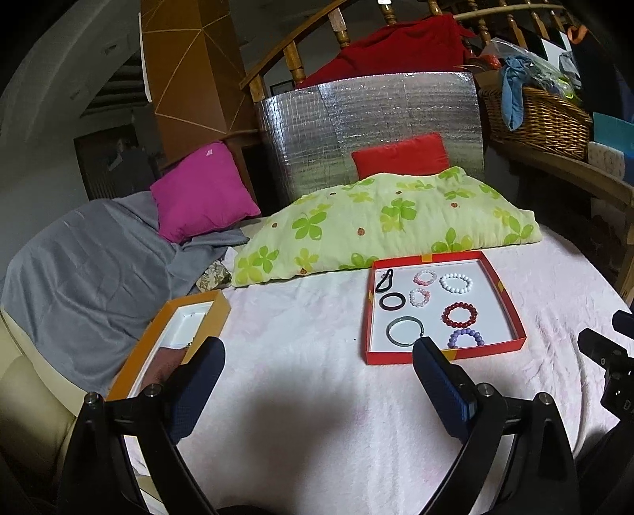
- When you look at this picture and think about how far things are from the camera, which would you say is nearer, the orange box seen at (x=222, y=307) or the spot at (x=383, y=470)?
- The spot at (x=383, y=470).
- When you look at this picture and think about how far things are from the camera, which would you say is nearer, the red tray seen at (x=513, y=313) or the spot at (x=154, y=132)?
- The red tray seen at (x=513, y=313).
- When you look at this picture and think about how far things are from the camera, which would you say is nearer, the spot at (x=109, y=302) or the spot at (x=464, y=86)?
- The spot at (x=109, y=302).
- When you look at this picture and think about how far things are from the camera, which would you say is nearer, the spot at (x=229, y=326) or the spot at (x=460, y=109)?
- The spot at (x=229, y=326).
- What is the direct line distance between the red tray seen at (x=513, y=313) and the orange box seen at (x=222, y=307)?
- 61.0 centimetres.
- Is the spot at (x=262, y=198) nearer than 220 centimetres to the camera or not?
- Yep.
